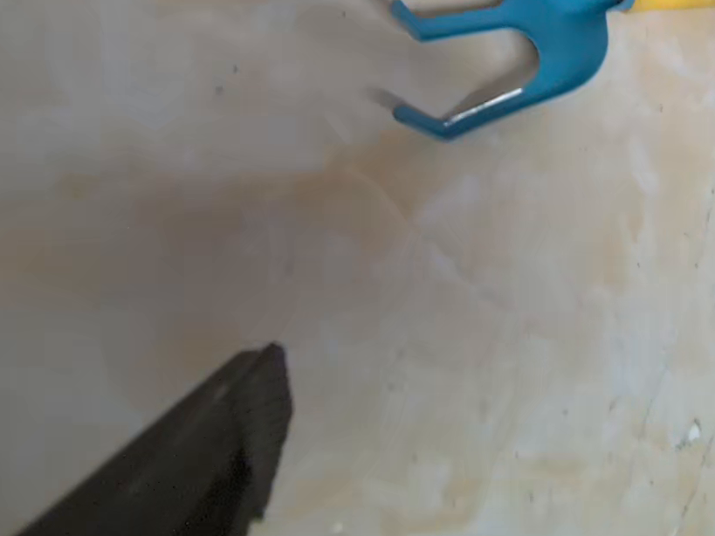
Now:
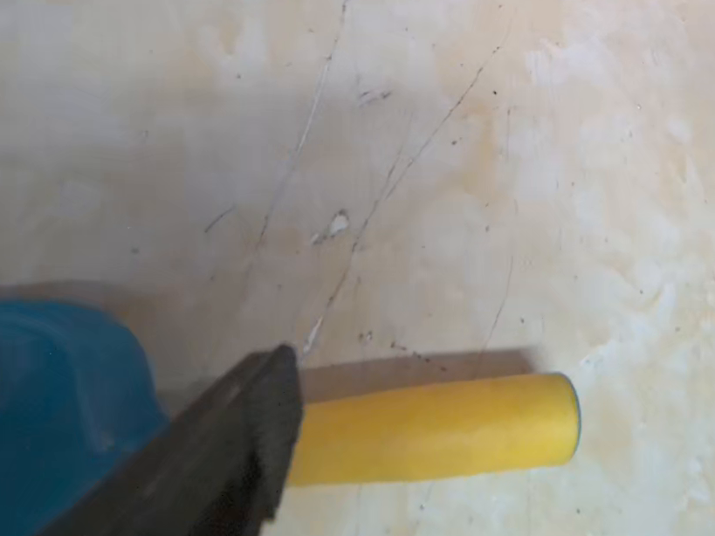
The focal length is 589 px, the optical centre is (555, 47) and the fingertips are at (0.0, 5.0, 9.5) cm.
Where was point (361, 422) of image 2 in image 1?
out of view
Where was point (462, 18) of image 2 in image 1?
out of view
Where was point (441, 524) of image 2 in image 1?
out of view
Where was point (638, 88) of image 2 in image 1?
out of view
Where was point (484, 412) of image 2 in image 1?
out of view
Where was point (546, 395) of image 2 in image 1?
out of view
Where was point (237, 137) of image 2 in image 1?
[635, 322]
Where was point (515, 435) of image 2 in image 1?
out of view
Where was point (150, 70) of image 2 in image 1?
[587, 245]
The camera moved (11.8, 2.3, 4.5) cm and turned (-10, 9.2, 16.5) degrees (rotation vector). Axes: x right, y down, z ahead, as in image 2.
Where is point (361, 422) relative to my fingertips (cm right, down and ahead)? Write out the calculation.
Match in image 1: out of view, so can't triangulate
Depth by eye ≈ 16.6 cm
Right of the camera ≈ -5.5 cm
Down from the camera ≈ 9.9 cm
From the fingertips = (right, down, depth) − fingertips = (-5.5, 9.9, 16.6) − (0.0, 5.0, 9.5) = (-5.5, 4.9, 7.1) cm
Between the fingers? no
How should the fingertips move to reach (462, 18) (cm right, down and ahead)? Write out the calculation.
Match in image 1: out of view, so can't triangulate
Depth by eye ≈ 25.7 cm
Right of the camera = (x − centre x) × depth / focal length = (462 − 555) × 25.7 / 589 = -4.1 cm
Down from the camera = (y − centre y) × depth / focal length = (18 − 47) × 25.7 / 589 = -1.3 cm
From the fingertips = (right, down, depth) − fingertips = (-4.1, -1.3, 25.7) − (0.0, 5.0, 9.5) = (-4.1, -6.3, 16.2) cm
Between the fingers? no
